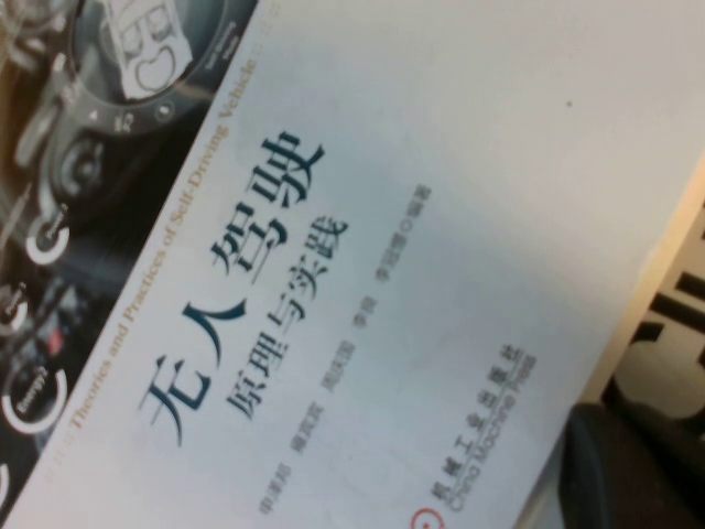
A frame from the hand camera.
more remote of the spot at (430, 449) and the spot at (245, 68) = the spot at (245, 68)
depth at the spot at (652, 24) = 130mm
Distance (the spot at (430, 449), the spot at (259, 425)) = 40mm
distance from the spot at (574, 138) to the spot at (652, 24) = 26mm
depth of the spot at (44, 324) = 190mm
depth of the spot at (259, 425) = 150mm
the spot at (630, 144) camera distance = 128mm
